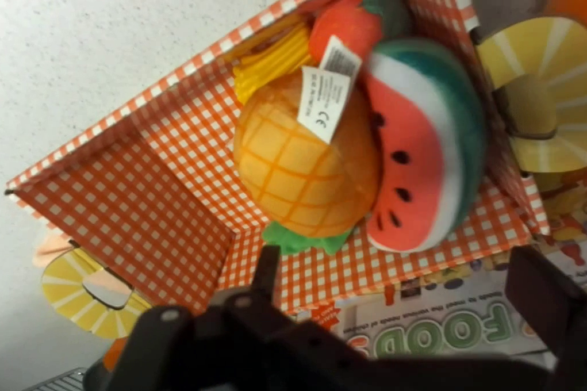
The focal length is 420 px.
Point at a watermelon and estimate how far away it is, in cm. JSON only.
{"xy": [426, 105], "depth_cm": 18.9}
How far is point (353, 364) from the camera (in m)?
0.085
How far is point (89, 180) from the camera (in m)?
0.294
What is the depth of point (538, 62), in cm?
16.8
